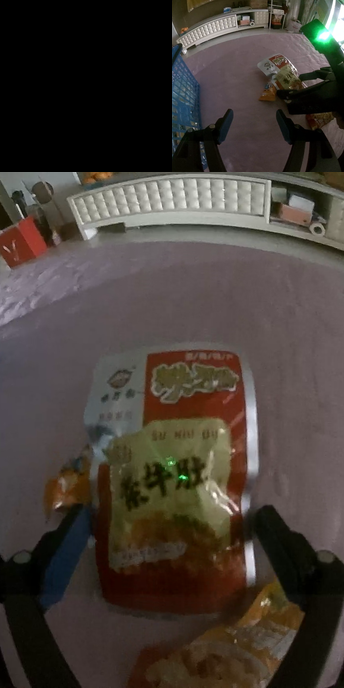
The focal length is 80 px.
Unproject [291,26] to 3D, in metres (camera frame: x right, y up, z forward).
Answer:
(0.661, 1.153, 1.152)

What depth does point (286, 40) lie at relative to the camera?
11.42 inches

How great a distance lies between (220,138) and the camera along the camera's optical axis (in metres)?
0.059

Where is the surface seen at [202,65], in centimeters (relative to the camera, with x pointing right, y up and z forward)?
(-18.3, 7.2, 21.6)

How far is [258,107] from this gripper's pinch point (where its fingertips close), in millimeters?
31

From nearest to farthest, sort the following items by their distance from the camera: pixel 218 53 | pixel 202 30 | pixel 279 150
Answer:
pixel 279 150 → pixel 218 53 → pixel 202 30

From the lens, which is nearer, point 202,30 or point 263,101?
point 263,101

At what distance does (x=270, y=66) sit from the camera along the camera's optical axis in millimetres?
174

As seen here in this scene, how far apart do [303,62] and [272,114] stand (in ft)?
0.650

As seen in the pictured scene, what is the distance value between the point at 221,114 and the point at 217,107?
20 millimetres

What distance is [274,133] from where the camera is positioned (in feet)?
0.441

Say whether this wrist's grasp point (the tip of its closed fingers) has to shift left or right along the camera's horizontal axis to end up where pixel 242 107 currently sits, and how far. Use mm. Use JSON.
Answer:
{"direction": "left", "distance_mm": 25}

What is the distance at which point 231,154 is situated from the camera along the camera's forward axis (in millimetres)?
108

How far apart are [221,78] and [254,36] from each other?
0.749ft

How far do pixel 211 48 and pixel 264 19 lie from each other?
4.580 ft

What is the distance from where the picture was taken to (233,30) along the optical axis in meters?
1.120

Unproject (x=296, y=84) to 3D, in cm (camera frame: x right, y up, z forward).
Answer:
(8.0, 0.3, 15.7)

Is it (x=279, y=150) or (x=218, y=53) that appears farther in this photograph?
(x=218, y=53)

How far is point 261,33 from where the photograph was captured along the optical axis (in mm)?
1140

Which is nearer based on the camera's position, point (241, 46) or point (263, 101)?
point (263, 101)

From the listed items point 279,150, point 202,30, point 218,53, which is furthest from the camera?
point 202,30

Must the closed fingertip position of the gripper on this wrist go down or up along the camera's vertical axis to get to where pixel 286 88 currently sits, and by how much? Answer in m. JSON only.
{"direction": "up", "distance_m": 0.034}

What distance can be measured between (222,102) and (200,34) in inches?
56.48

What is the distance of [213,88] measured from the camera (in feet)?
0.579

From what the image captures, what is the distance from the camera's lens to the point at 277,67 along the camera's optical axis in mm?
172

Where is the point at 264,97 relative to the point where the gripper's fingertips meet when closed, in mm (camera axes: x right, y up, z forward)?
(19, 17, 34)

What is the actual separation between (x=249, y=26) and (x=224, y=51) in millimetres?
1302
